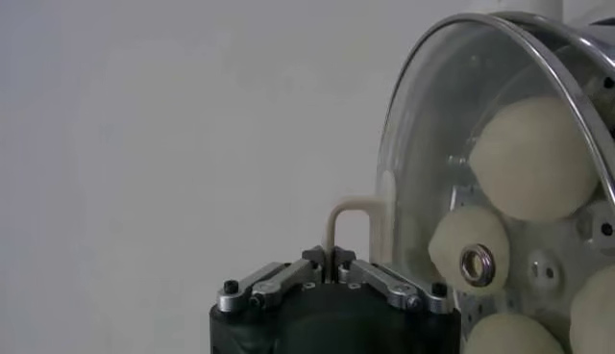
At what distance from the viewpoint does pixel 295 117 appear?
0.484m

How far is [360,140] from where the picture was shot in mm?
495

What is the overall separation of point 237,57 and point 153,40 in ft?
0.414

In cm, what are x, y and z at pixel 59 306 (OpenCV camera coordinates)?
(-39.7, 20.3, 49.6)

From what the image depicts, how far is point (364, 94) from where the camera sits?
488 millimetres

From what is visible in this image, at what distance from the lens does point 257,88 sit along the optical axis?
47.4 centimetres

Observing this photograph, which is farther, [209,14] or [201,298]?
[201,298]

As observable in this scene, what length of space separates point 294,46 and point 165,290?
16.92 inches

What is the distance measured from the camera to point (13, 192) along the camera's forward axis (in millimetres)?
473

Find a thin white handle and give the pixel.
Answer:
(332, 224)

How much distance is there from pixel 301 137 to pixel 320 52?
0.428ft

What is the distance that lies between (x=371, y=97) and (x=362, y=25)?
0.109 meters

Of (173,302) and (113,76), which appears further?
(173,302)

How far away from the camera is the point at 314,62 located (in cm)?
47.8

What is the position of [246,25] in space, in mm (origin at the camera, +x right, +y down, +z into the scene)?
(-92, -224, 463)

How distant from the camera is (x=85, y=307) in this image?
1.638ft

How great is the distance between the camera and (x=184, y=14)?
1.503 feet
